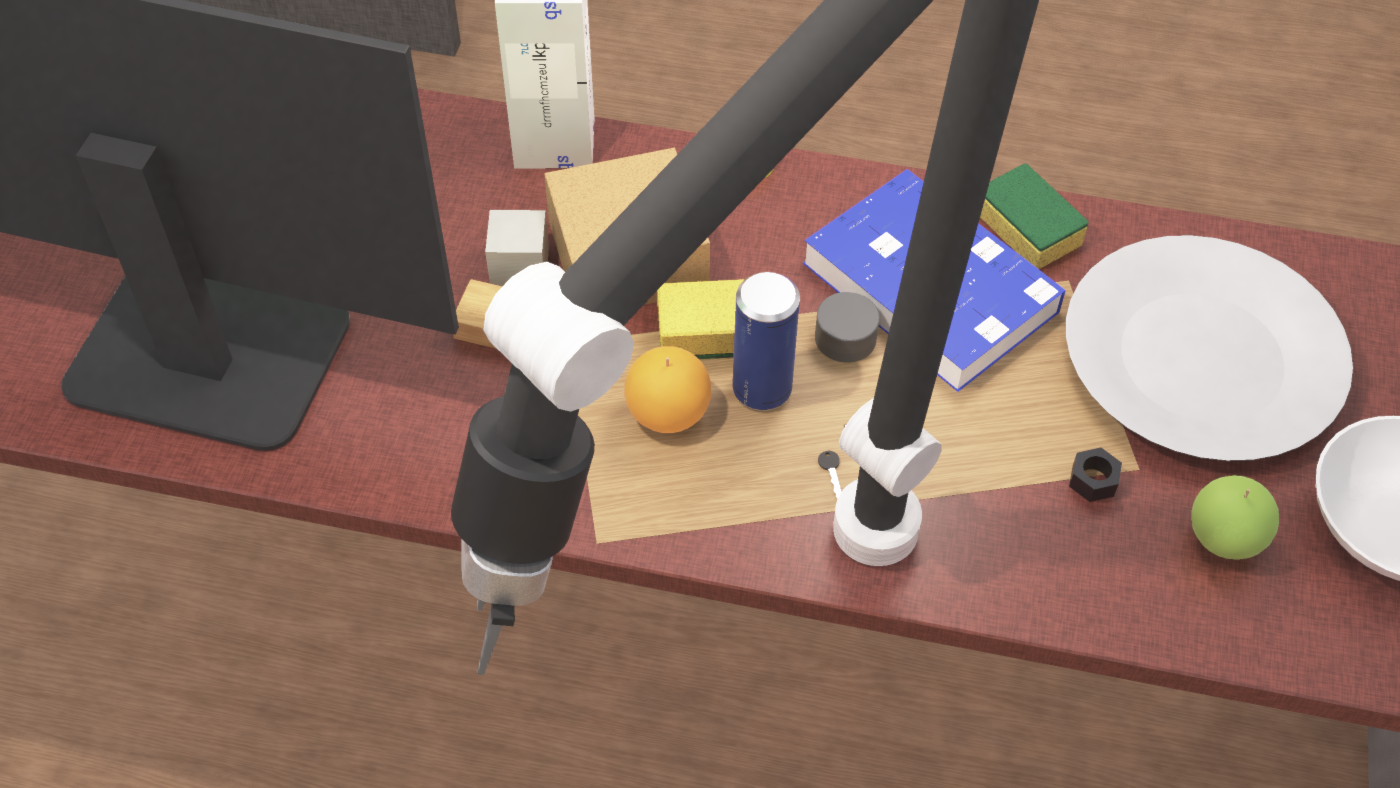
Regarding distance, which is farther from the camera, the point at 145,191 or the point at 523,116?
the point at 523,116

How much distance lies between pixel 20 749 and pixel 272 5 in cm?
126.4

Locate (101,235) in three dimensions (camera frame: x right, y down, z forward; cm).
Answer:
(-49.9, -13.2, 142.2)

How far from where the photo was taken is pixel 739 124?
881 mm

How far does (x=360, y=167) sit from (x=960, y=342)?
555mm

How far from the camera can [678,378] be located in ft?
4.723

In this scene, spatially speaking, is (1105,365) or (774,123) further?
(1105,365)

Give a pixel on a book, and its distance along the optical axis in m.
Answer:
[987, 294], 1.539 m

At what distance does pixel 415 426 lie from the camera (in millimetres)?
1492

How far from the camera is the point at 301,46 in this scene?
1.170 meters

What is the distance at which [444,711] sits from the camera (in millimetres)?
2076

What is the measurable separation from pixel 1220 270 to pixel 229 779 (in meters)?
1.267

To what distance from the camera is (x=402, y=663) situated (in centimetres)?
211.4

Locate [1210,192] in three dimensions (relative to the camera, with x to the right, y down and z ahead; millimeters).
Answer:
(774, -305, 2585)

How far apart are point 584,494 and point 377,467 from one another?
0.181 meters

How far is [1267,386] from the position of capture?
151.7 centimetres

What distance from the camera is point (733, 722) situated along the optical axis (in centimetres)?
207.1

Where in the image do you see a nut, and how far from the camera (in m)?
(1100, 464), 1.460 m

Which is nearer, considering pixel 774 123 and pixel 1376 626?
pixel 774 123
